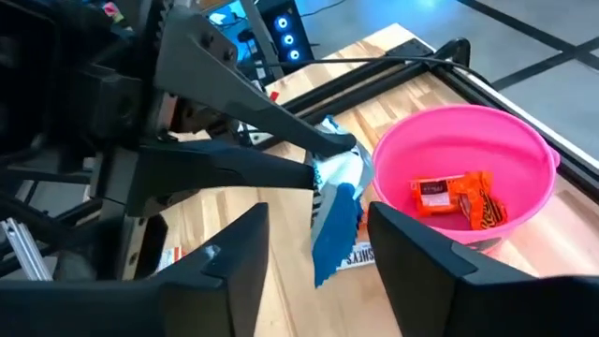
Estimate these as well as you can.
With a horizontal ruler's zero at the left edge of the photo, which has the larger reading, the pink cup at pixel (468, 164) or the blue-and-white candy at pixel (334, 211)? the pink cup
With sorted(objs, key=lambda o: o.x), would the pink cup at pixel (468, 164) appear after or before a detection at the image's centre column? after
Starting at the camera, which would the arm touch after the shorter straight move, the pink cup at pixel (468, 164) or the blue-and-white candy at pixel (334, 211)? the blue-and-white candy
